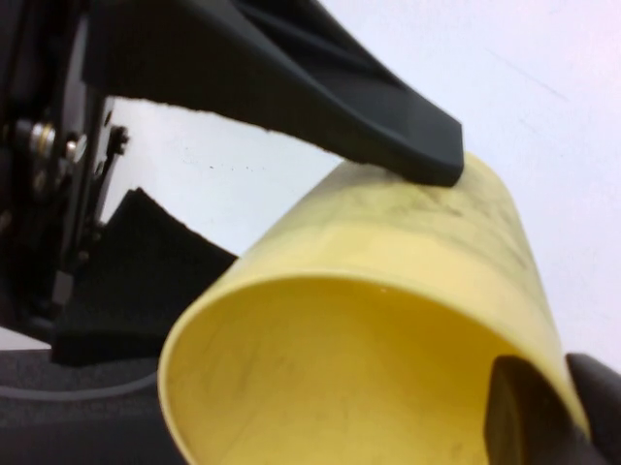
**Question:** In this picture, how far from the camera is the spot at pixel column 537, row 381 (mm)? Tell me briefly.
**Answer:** That's 100 mm.

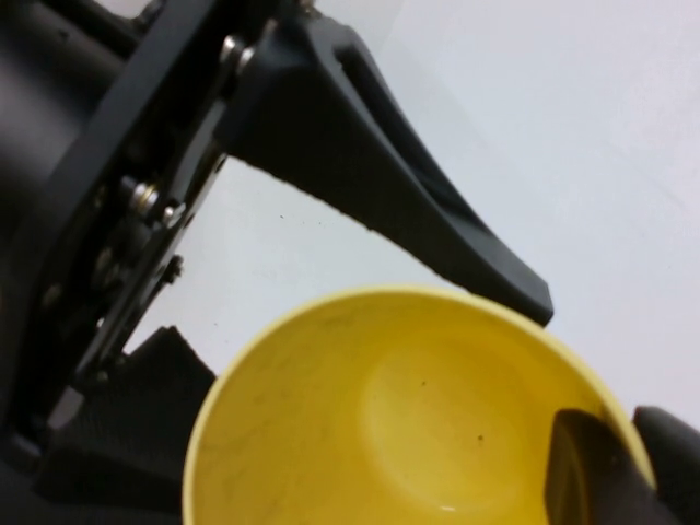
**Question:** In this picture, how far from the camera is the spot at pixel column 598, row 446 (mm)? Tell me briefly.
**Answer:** That's 96 mm.

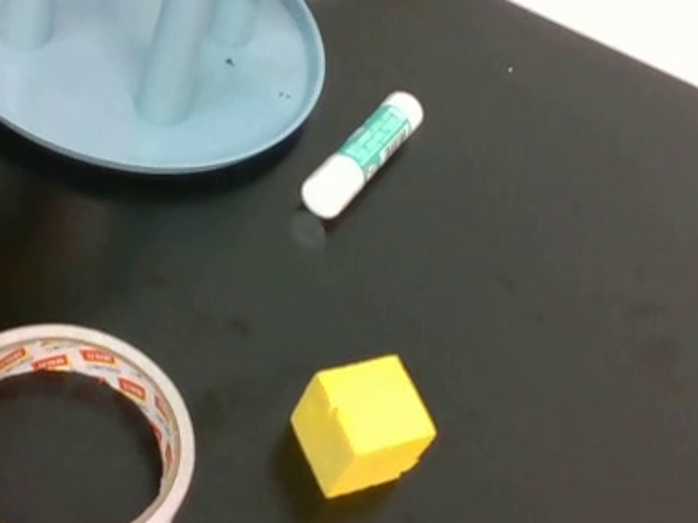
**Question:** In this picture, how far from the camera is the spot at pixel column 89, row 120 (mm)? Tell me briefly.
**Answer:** That's 460 mm.

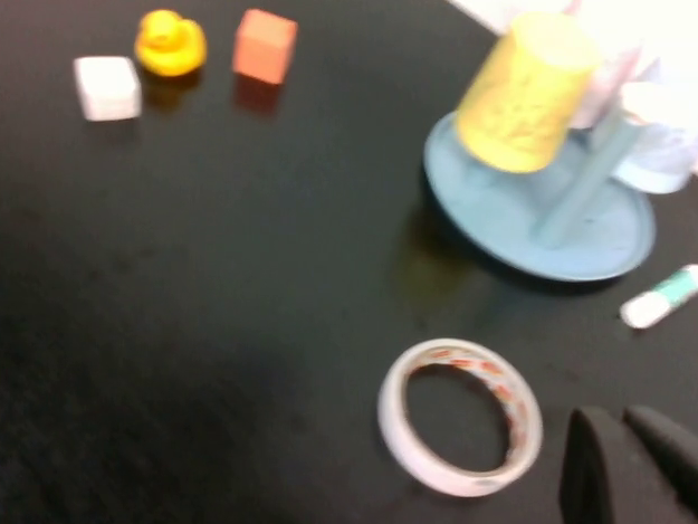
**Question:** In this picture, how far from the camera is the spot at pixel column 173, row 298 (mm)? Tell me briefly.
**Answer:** That's 394 mm.

